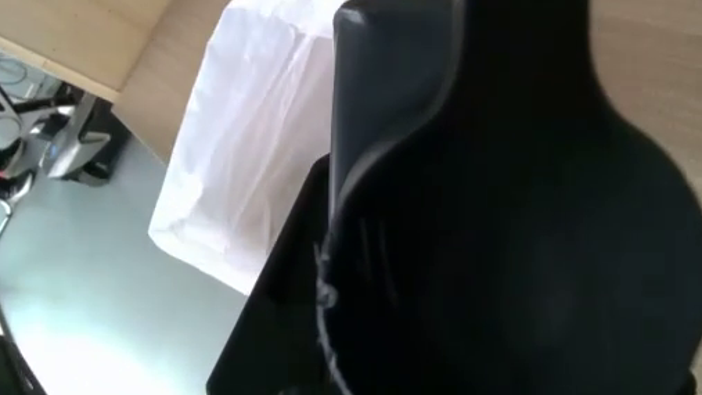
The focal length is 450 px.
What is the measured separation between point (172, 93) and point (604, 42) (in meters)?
0.59

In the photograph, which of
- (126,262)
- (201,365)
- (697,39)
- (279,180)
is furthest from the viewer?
(126,262)

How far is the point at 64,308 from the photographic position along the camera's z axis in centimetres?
198.4

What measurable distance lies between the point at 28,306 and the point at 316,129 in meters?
2.24

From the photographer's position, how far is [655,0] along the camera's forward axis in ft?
1.15

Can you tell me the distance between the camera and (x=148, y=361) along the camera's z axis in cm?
160.5

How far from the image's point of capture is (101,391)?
5.524ft

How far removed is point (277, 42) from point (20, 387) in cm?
44.6

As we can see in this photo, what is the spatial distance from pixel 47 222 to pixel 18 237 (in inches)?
9.92

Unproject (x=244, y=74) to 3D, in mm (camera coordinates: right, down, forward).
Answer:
(-101, -118, 435)

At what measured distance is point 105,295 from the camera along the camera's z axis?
6.086 ft

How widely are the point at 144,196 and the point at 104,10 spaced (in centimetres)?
131.5

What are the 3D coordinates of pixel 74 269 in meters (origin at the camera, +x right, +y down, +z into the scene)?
(-1.203, 0.313, 2.035)

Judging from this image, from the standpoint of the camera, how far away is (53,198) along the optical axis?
2.35 m

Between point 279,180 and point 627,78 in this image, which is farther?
point 279,180

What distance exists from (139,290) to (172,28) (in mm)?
1278

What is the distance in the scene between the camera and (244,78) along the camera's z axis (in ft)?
1.43

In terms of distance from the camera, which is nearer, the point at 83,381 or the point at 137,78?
the point at 137,78

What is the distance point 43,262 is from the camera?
2201 mm

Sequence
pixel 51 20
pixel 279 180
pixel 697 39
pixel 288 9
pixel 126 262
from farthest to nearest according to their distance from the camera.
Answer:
pixel 126 262 → pixel 51 20 → pixel 279 180 → pixel 288 9 → pixel 697 39

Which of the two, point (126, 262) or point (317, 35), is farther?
point (126, 262)

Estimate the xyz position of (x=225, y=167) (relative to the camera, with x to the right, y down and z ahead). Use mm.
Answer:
(-125, -31, 459)

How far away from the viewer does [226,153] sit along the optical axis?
45.3 cm
